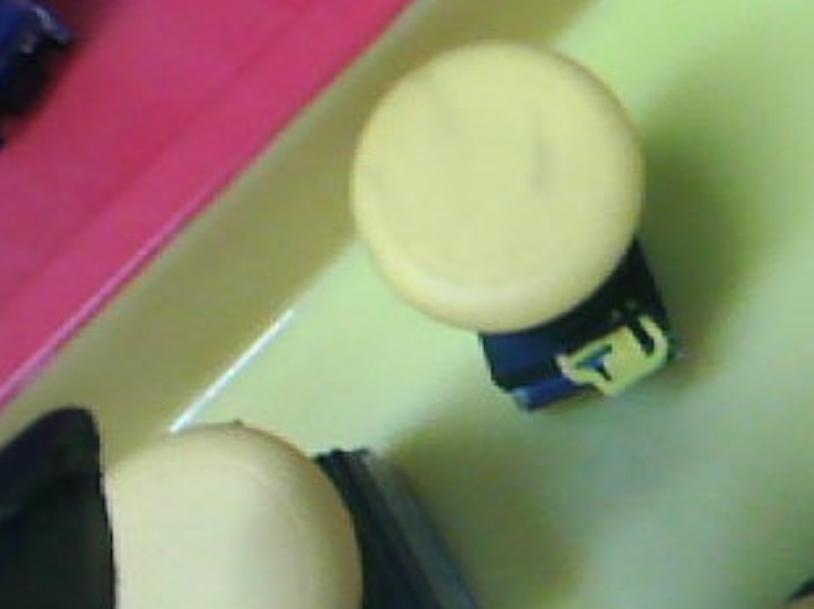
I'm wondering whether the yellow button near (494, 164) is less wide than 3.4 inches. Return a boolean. true
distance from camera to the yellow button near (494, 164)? Roughly 16.7 centimeters from the viewpoint.
